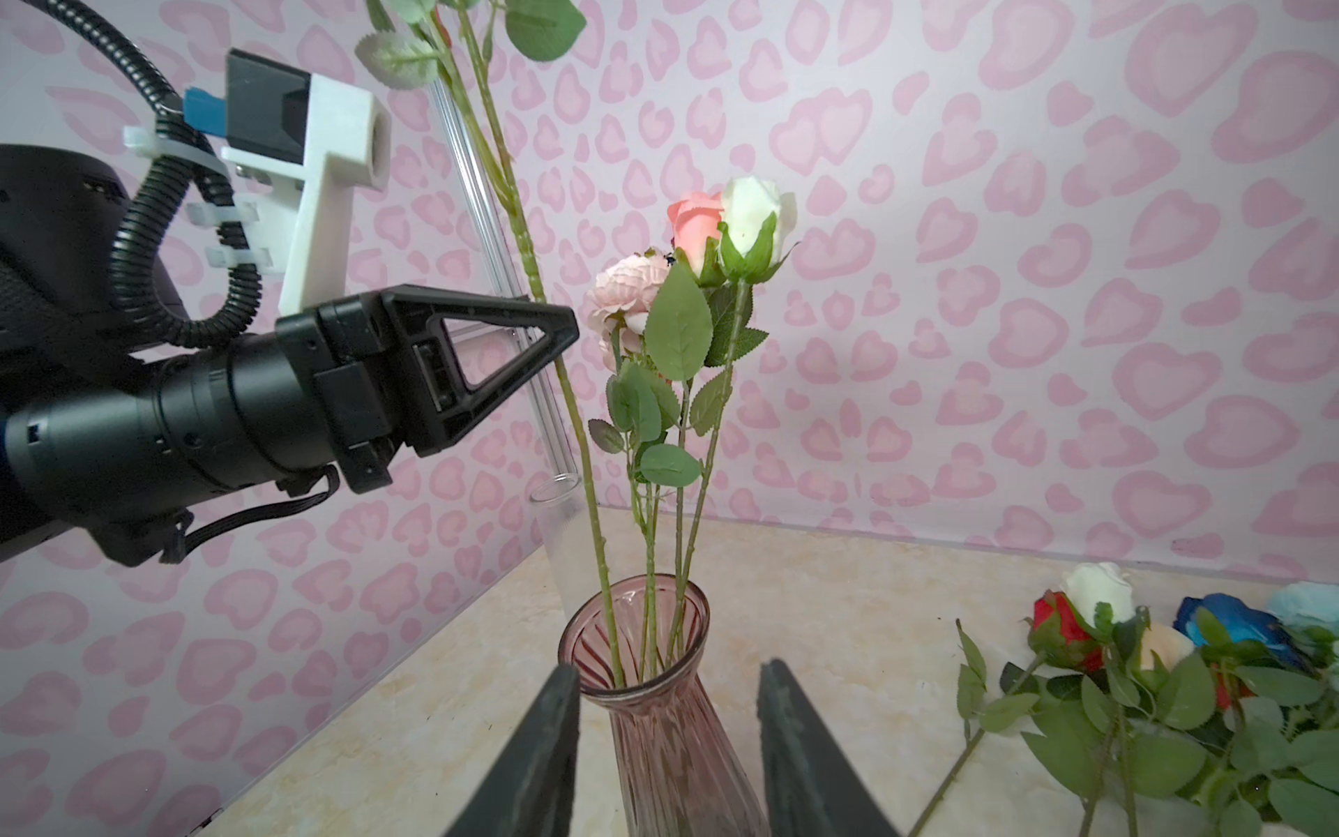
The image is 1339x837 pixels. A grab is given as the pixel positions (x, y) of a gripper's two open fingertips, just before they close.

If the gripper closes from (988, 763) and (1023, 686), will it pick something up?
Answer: No

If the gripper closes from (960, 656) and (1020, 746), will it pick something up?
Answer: Yes

